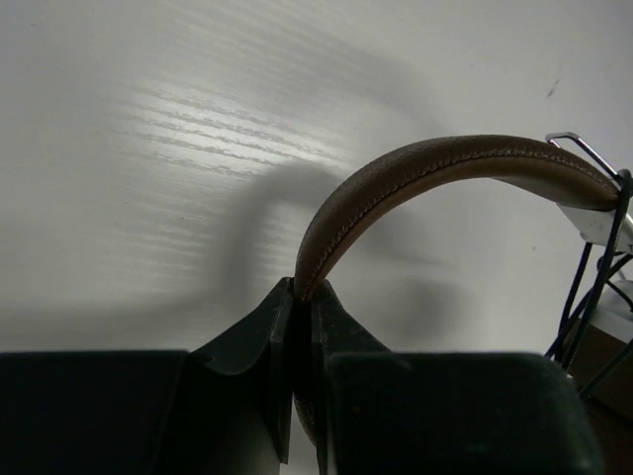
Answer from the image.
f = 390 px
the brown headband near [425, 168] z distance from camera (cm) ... 11.2
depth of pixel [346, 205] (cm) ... 11.5
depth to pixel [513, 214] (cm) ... 26.1
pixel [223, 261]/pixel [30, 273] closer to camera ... pixel [30, 273]
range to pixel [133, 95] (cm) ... 13.8
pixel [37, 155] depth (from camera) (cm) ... 12.6
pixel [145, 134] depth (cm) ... 14.2
